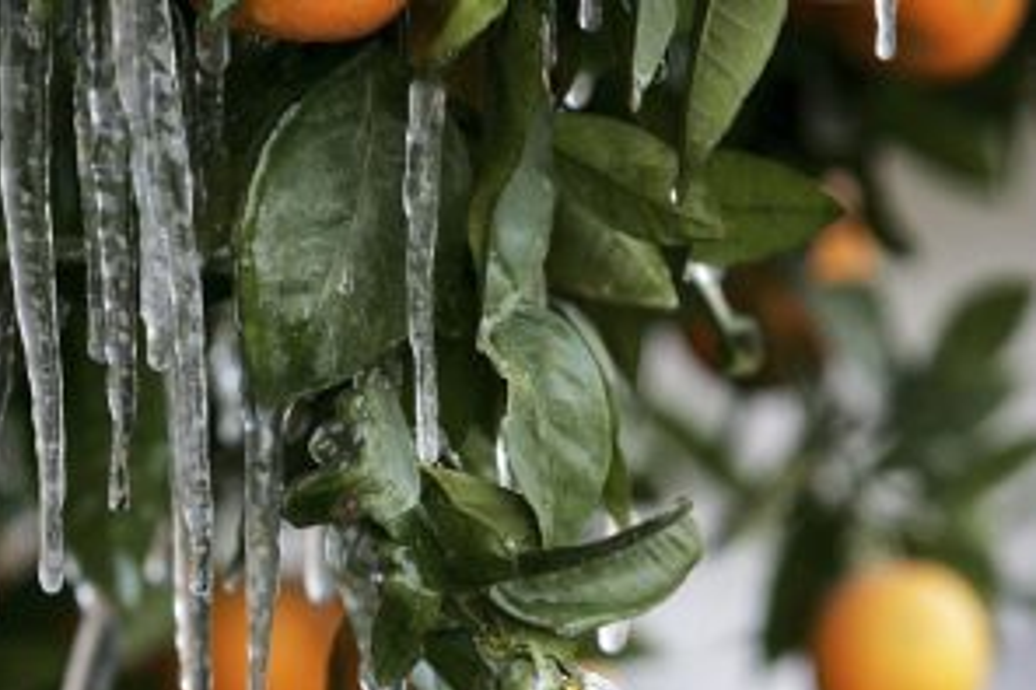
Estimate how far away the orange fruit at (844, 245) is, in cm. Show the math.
Edges: (807, 253), (882, 253)
Real size ~ 3.0 cm
Apparent size = 882 - 807 = 75 px
Focal length ~ 9420 px
Depth = focal length * real size / apparent size = 9420 * 3.0 / 75 = 376.8 cm
